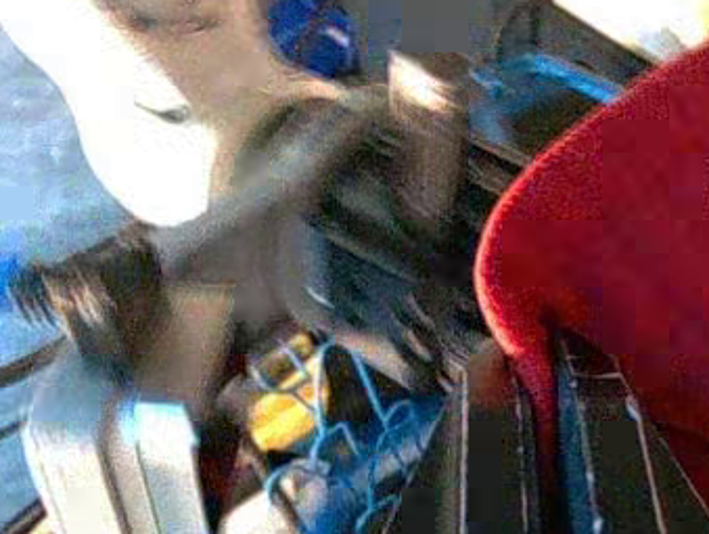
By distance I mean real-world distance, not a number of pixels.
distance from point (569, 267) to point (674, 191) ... 0.022 metres
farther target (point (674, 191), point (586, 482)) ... Point (674, 191)
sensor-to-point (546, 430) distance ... 0.086 metres
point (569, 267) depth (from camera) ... 0.102 metres
